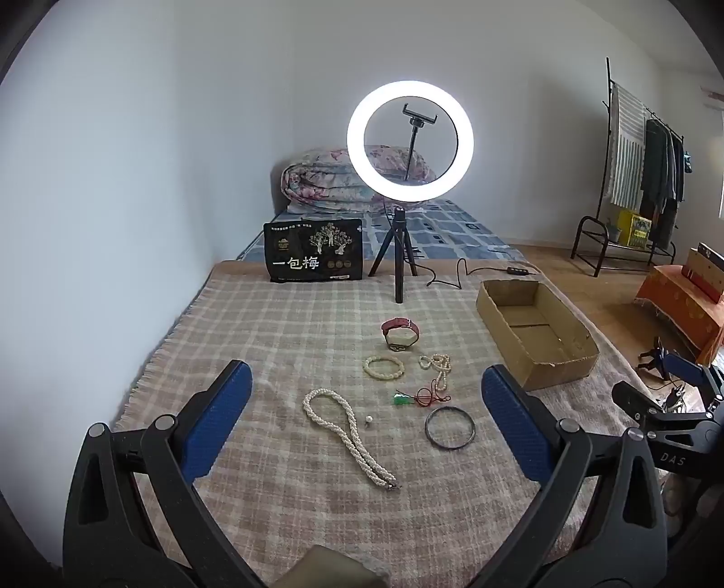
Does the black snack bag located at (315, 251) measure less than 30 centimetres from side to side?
Yes

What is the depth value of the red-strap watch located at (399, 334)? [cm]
47.4 centimetres

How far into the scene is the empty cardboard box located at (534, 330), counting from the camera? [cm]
48.0 centimetres

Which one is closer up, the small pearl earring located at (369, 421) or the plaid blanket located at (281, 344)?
The small pearl earring

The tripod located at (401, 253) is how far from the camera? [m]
0.592 metres

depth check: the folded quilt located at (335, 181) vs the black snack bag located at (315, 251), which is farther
The folded quilt

